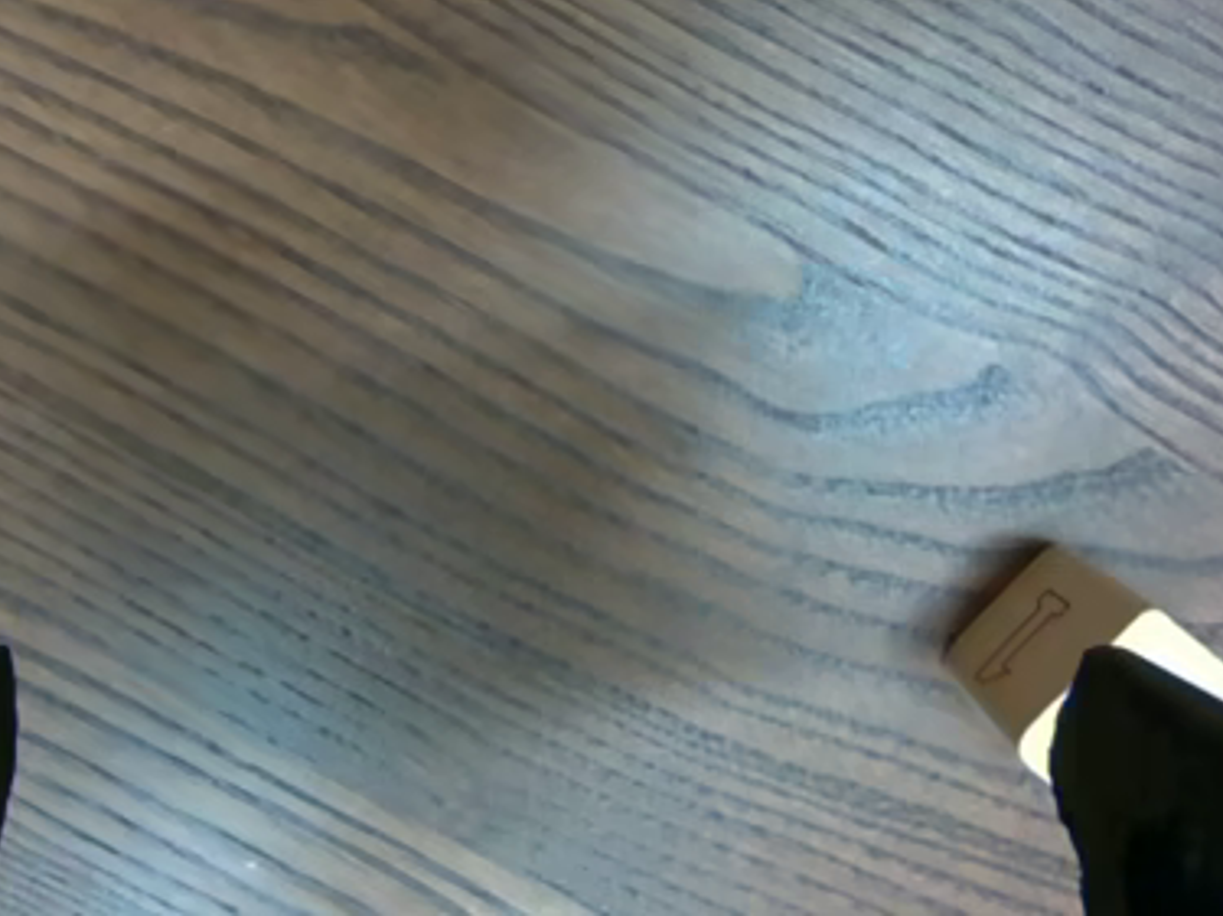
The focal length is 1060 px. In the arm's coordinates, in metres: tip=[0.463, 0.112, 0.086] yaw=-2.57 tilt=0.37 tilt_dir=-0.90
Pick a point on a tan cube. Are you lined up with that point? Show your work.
Tan cube: at (1064, 611)
Where the gripper would land: (507, 487)
Gap right in the picture ≈ 0.087 m
Gap up in the picture ≈ -0.016 m
Picture right, in the arm's axes = (cos(yaw), sin(yaw)) = (cos(-2.57), sin(-2.57)) = (-0.841, -0.541)
Picture up, in the arm's axes = (-sin(yaw), cos(yaw)) = (0.541, -0.841)
Move = gap right * picture right + gap up * picture up = 0.087 * (-0.841, -0.541) + (-0.016) * (0.541, -0.841) = (-0.082, -0.034) m
New position = tip + move = (0.463, 0.112) + (-0.082, -0.034) = (0.381, 0.078) m
Length of the move = sqrt((-0.082)^2 + (-0.034)^2) = 0.089 m
Lined up (within 0.02 m)? 0.089 >= 0.02, so no
